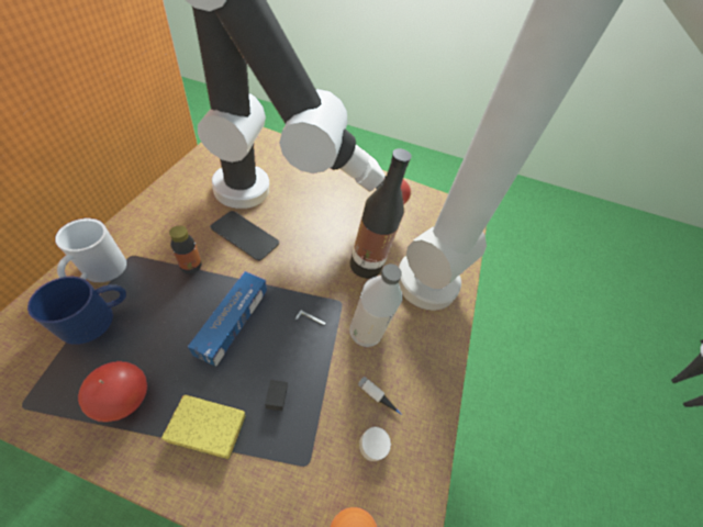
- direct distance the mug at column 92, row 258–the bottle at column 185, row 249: 0.150 metres
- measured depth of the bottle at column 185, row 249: 0.628 metres
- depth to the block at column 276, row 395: 0.544 metres
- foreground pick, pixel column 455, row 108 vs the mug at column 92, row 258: The mug at column 92, row 258
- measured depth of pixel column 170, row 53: 0.931 metres
